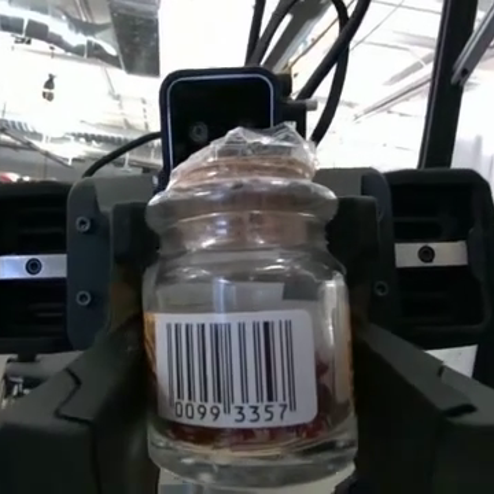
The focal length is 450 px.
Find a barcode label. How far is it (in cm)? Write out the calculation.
Position in the image: (235, 357)
Opposite edges: (157, 372), (315, 367)
Span in pixels = √((315 - 157)² + (372 - 367)²) = 158 px
Actual span ≈ 2.8 cm
Distance from the camera = focal length · actual span / span in pixels = 450 · 2.8 / 158 = 8.0 cm
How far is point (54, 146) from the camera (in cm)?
562.4
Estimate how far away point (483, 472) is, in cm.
5.2
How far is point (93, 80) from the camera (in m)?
5.424
